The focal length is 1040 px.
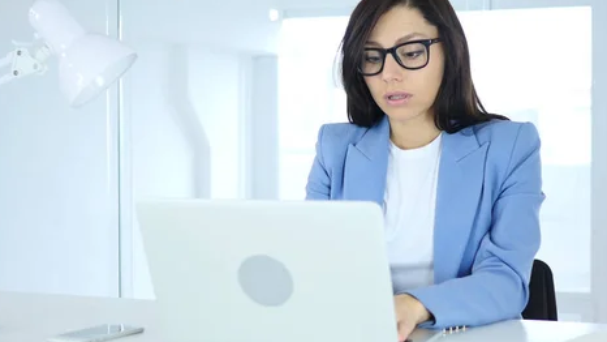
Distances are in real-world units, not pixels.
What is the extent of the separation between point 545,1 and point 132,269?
6.81 feet

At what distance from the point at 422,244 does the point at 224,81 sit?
2.17 meters

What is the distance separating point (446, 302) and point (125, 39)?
2.88 metres

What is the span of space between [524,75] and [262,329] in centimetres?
247

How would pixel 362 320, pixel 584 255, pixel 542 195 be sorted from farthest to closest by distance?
1. pixel 584 255
2. pixel 542 195
3. pixel 362 320

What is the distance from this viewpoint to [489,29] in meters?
3.90

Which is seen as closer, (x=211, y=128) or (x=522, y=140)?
(x=522, y=140)

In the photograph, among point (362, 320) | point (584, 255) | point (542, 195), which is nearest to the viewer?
point (362, 320)

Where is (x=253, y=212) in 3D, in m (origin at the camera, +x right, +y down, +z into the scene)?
(-0.07, 0.06, 1.54)

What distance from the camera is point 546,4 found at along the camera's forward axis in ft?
12.5

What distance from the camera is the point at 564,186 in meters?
3.87

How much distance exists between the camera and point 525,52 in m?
3.83

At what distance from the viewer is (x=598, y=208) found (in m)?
3.82

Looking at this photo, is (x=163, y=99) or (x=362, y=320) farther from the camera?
(x=163, y=99)

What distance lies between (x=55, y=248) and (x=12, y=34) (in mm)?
899

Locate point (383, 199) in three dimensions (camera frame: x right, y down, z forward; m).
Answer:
(0.19, 0.06, 2.41)

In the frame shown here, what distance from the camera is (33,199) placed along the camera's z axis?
4295 millimetres

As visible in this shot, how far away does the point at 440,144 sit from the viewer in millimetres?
2430

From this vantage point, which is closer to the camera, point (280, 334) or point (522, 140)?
point (280, 334)

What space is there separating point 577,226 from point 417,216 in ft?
5.49

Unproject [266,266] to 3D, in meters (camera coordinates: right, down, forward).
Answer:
(-0.06, 0.14, 1.56)

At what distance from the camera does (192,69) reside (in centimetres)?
441

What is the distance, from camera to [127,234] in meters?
4.55
